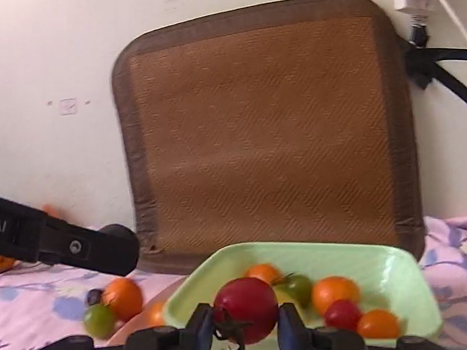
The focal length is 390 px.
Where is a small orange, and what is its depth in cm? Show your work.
Position in the image: (122, 296)
Edges: (109, 283), (140, 313)
Apparent span = √((140 − 109)² + (313 − 283)²) = 43 px
Physical span ≈ 3.8 cm
Depth = focal length × physical span / apparent span = 390 × 3.8 / 43 = 34.5 cm
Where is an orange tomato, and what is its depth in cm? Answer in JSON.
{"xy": [377, 322], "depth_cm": 25.9}
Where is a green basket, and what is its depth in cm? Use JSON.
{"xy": [388, 275], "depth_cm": 32.8}
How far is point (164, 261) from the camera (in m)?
0.480
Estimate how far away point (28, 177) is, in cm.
60.9
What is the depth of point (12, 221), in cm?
11.8
